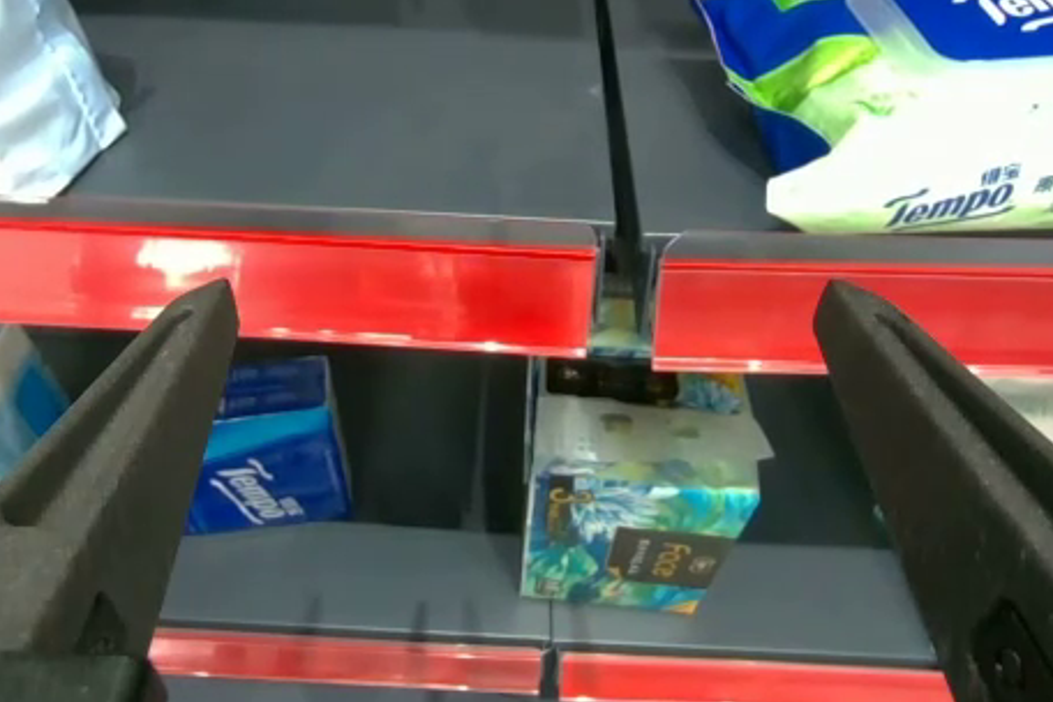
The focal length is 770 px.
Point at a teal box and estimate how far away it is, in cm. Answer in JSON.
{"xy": [643, 472], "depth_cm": 44.8}
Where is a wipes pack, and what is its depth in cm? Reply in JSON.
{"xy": [977, 93], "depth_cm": 23.3}
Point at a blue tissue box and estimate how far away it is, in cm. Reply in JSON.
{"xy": [273, 472], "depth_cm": 56.4}
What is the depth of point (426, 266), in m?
0.238
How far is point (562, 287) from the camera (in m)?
0.240
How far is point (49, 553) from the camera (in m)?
0.075
